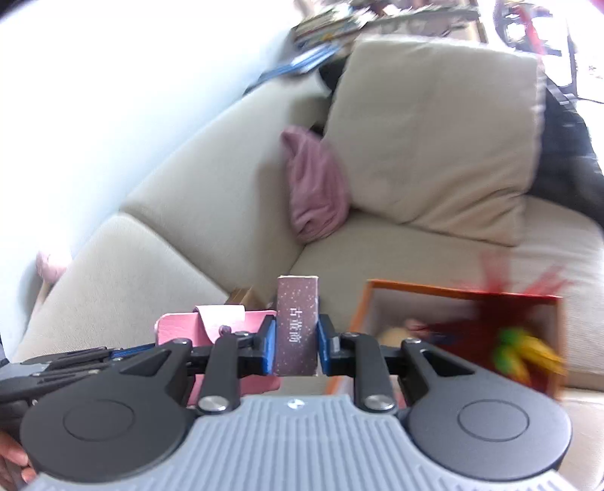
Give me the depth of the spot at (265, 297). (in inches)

About 21 in.

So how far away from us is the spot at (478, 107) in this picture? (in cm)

About 35 cm.

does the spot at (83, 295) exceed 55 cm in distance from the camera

No.

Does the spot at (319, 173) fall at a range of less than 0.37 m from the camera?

No.

